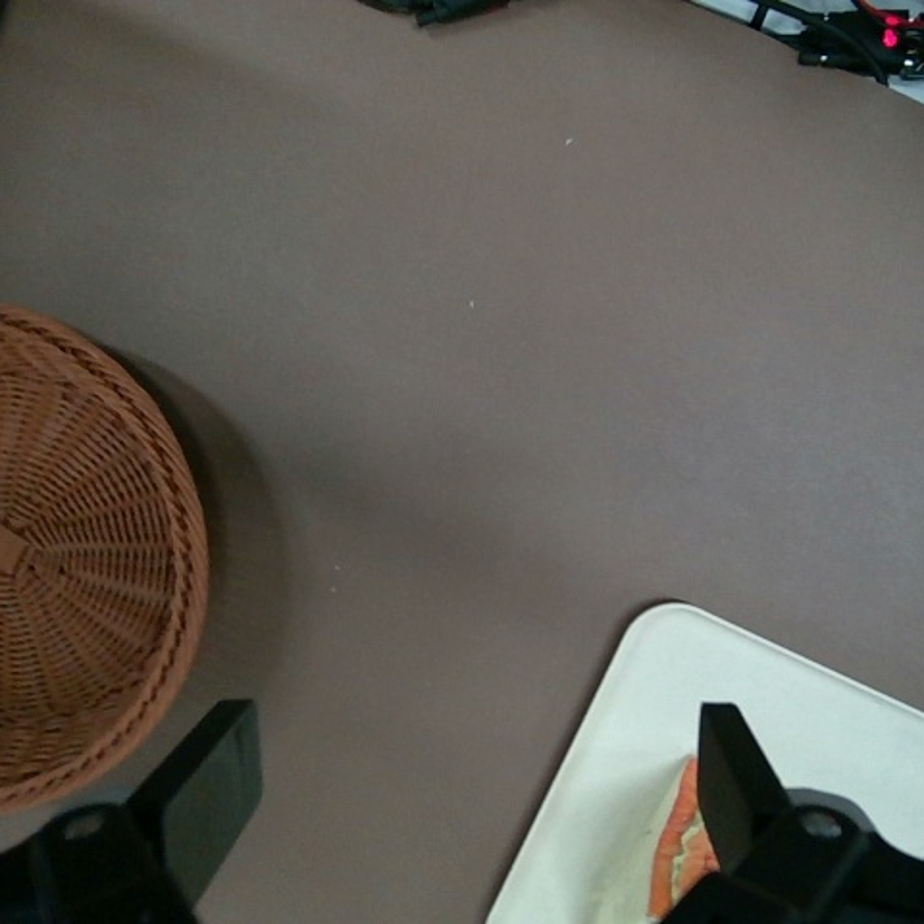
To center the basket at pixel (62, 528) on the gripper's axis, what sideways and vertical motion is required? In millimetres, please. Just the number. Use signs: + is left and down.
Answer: [279, 31]
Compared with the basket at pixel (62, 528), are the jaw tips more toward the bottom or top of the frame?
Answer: bottom
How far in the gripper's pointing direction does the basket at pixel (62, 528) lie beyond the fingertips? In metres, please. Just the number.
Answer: 0.292
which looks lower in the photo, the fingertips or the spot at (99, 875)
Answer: the spot at (99, 875)
